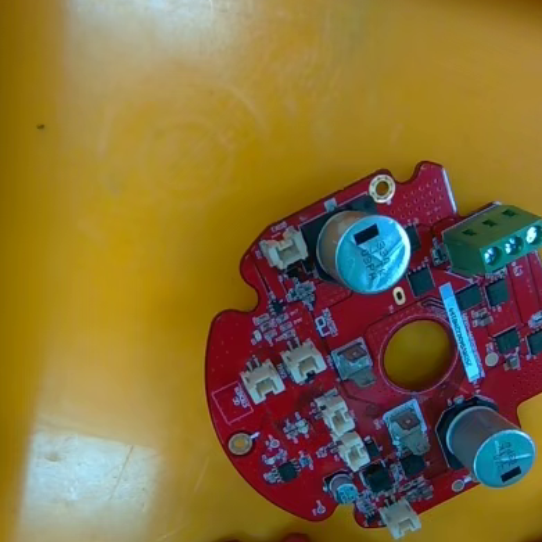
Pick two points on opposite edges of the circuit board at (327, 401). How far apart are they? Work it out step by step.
Actual span ≈ 7.3 cm
Edge pixels: (251, 484), (451, 268)
Span in the image = sqrt((451 - 251)^2 + (484 - 268)^2) = 294 px
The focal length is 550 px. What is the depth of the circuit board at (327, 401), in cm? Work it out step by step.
Distance from the camera = focal length * actual span / span in the image = 550 * 7.3 / 294 = 13.7 cm
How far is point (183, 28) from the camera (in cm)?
11.7
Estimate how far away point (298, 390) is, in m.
0.14
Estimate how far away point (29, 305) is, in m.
0.14
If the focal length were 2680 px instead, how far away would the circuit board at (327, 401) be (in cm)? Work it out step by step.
Distance from the camera = focal length * actual span / span in the image = 2680 * 7.3 / 294 = 66.5 cm
